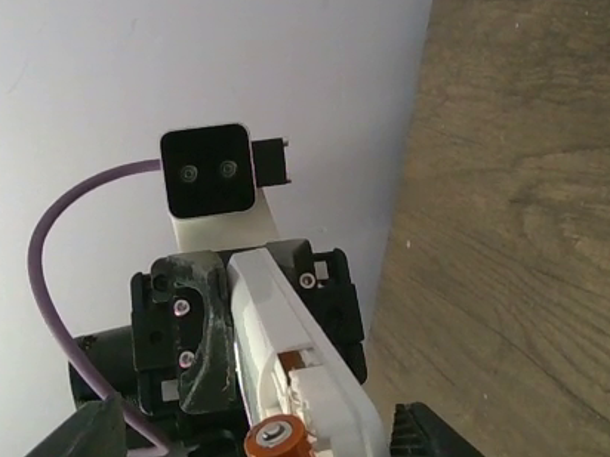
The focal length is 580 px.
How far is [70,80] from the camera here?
590 millimetres

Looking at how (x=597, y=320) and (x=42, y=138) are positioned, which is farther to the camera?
(x=42, y=138)

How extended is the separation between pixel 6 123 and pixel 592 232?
0.55 meters

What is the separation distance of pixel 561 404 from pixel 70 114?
1.717ft

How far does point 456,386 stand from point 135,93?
43.1cm

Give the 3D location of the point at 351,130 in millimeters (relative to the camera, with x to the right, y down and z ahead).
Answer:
(53, -114, 678)

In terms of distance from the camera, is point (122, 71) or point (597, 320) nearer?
point (597, 320)

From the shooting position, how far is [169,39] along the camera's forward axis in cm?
60.3

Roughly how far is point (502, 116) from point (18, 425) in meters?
0.64

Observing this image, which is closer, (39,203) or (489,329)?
(489,329)

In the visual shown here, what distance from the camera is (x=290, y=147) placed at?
0.67m

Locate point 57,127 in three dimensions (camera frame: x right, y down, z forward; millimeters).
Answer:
(-266, -108, 598)

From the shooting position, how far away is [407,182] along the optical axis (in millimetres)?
618

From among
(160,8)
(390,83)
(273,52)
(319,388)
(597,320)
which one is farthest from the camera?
(390,83)

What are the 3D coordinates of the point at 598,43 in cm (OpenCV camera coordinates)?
(18.2, -11.5, 37.2)

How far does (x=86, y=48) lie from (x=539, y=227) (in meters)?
0.47

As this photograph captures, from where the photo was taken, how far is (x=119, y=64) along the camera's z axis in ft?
1.96

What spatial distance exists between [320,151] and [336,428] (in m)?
0.60

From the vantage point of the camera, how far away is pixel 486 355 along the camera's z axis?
455 millimetres

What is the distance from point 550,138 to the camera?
1.336ft

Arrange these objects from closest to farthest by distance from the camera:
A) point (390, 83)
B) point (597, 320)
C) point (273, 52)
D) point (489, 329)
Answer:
1. point (597, 320)
2. point (489, 329)
3. point (273, 52)
4. point (390, 83)

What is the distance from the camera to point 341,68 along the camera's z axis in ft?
2.15

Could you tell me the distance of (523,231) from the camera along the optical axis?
42.6 centimetres
